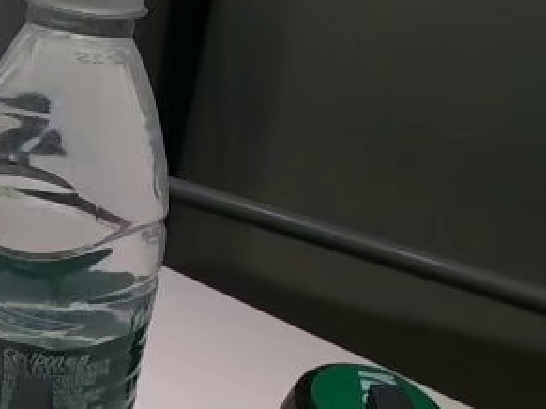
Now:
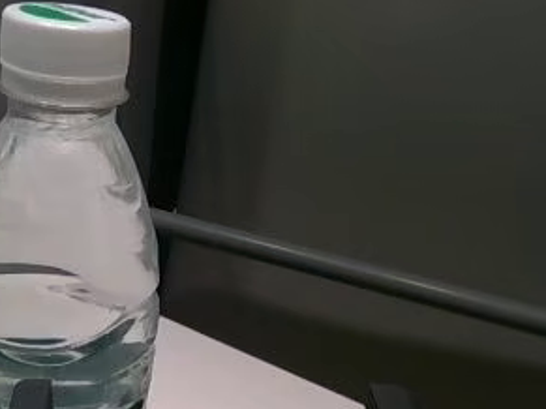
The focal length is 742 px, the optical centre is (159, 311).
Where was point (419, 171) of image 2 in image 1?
[420, 146]
